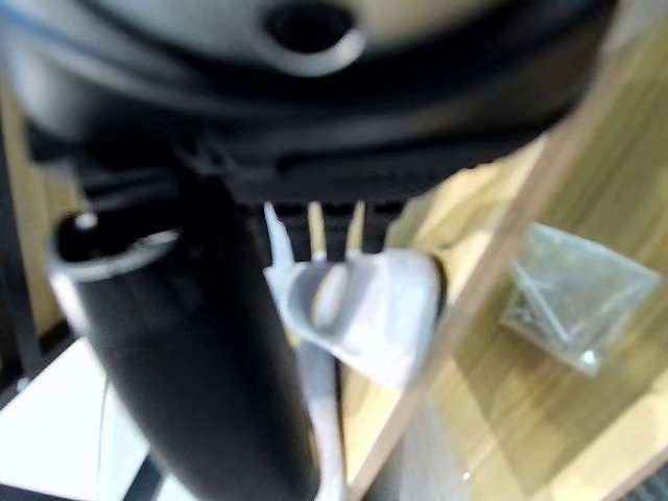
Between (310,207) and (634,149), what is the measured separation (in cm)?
27.3

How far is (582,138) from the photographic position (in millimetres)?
122

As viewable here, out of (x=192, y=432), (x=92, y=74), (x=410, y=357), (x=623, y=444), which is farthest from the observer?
(x=623, y=444)

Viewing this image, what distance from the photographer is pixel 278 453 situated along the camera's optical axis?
77mm

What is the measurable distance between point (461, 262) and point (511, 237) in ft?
0.079

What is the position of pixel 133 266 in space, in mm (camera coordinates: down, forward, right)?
(1, 50, -32)

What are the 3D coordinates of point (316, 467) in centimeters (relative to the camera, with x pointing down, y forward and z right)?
(6.2, 9.5, -0.5)

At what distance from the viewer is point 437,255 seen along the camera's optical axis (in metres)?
0.173

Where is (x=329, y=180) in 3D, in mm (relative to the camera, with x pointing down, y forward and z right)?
(-15, 61, -1)

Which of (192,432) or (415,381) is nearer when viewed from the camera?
(192,432)

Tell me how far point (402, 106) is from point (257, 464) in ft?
0.266

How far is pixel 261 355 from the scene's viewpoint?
0.067m

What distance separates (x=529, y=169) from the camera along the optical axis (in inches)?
5.03

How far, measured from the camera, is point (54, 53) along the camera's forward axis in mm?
39

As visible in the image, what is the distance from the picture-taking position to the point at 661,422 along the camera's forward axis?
0.198m

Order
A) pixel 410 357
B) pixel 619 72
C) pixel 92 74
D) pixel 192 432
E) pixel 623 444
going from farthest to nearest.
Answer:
pixel 623 444
pixel 410 357
pixel 619 72
pixel 192 432
pixel 92 74

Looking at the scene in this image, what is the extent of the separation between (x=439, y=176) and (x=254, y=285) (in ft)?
0.145

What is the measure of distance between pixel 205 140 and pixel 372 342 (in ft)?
0.492

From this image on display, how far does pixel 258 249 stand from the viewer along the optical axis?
0.233 ft

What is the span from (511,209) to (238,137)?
12.4 centimetres

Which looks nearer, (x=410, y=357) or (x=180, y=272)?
(x=180, y=272)

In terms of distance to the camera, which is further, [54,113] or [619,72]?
[619,72]

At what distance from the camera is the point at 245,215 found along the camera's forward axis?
8.2 cm
